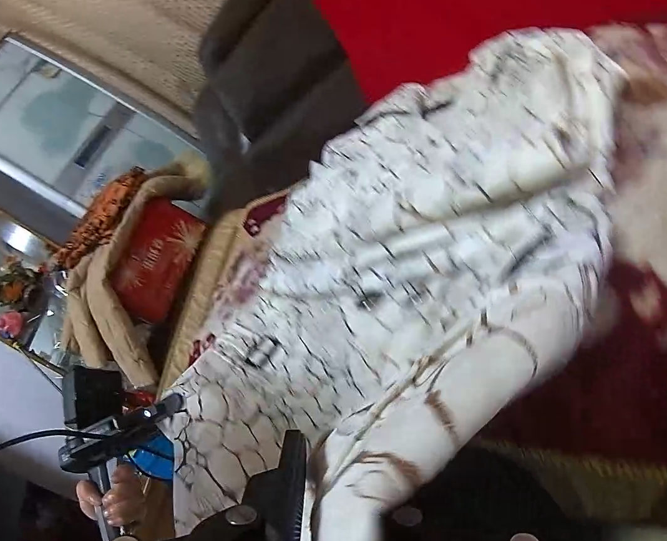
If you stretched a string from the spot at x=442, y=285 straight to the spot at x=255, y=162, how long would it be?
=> 81.4 centimetres
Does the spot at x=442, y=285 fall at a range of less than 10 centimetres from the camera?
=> Nope
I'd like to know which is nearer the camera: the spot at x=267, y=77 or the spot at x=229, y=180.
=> The spot at x=267, y=77
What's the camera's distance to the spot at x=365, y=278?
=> 30.1 centimetres
